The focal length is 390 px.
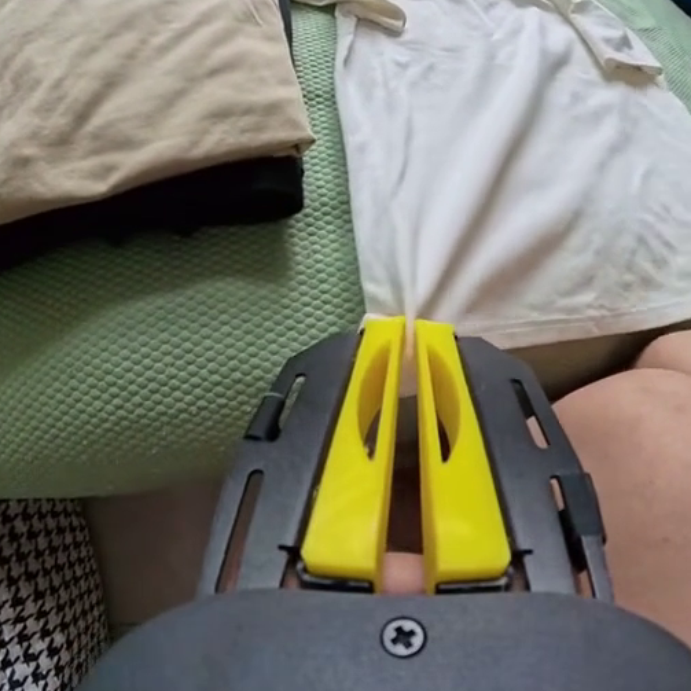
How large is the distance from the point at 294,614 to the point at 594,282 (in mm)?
382

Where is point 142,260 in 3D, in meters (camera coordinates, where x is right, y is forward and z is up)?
(-0.162, 0.282, 0.065)

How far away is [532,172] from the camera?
1.109 ft

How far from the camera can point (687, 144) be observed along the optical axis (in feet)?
1.234

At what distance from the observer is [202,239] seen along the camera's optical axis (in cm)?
29.3

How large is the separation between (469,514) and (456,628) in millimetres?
25

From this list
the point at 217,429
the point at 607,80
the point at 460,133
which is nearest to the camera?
the point at 217,429

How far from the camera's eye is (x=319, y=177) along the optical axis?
31.8 centimetres

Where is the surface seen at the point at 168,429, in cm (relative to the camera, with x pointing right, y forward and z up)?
(-13.8, 28.0, -6.3)

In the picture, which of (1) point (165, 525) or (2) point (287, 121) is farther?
(1) point (165, 525)

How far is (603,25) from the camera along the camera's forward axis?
437 millimetres

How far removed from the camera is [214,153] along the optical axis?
24.1 cm

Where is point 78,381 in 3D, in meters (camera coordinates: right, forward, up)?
(-0.206, 0.262, -0.027)

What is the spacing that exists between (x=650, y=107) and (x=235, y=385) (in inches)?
26.35

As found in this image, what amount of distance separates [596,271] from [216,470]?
397 mm

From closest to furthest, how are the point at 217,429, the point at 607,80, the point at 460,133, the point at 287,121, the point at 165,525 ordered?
1. the point at 287,121
2. the point at 217,429
3. the point at 460,133
4. the point at 607,80
5. the point at 165,525

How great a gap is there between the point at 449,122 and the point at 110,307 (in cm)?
35.2

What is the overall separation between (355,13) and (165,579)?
3.406 ft

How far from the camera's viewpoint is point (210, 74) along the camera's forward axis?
0.248 m

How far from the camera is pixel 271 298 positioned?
29.4cm

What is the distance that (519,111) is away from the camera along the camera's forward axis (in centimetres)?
36.3

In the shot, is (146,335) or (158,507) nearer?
(146,335)

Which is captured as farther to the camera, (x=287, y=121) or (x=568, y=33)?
(x=568, y=33)
